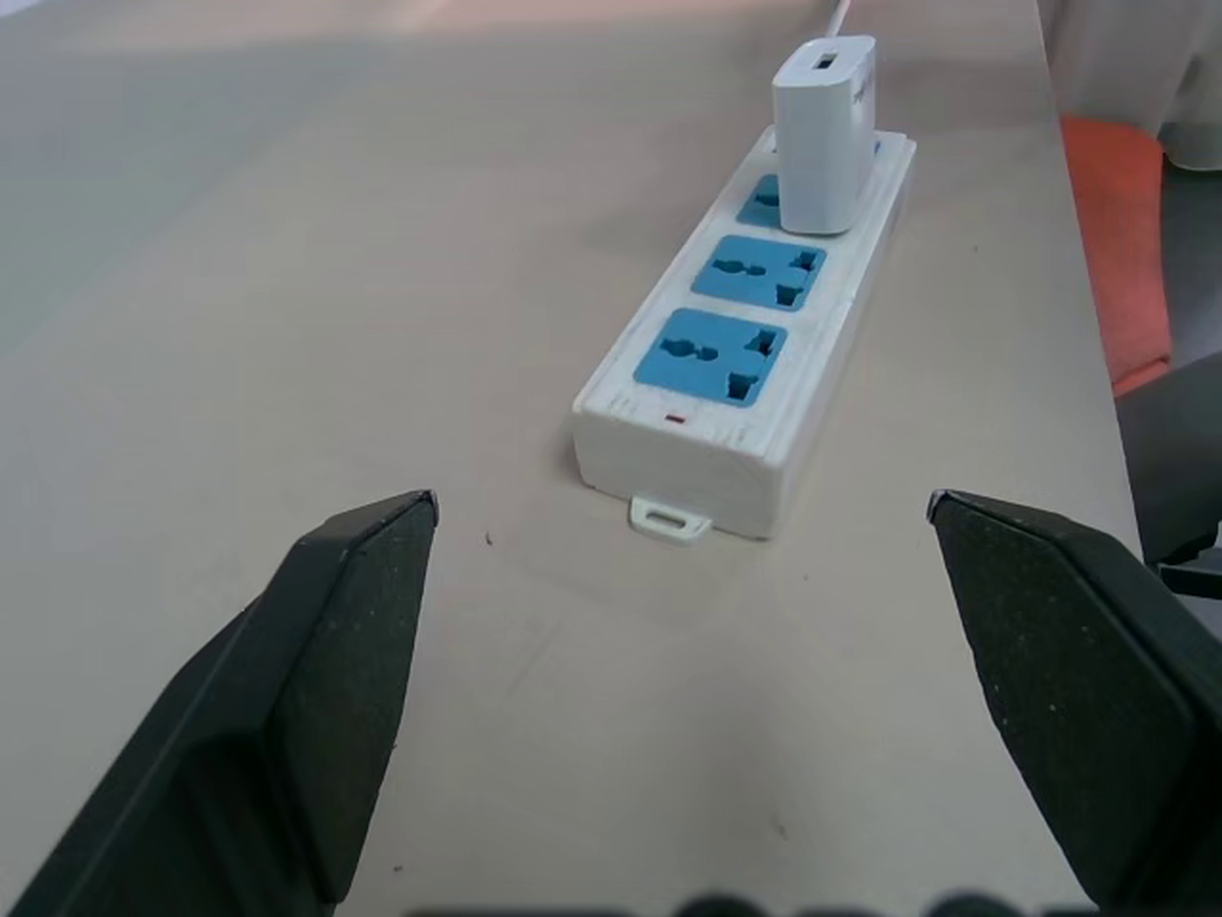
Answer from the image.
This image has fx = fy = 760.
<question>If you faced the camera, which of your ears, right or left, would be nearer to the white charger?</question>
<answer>left</answer>
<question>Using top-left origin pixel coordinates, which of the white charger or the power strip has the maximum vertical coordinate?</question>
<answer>the power strip</answer>
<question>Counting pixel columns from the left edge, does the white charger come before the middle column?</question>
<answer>no</answer>
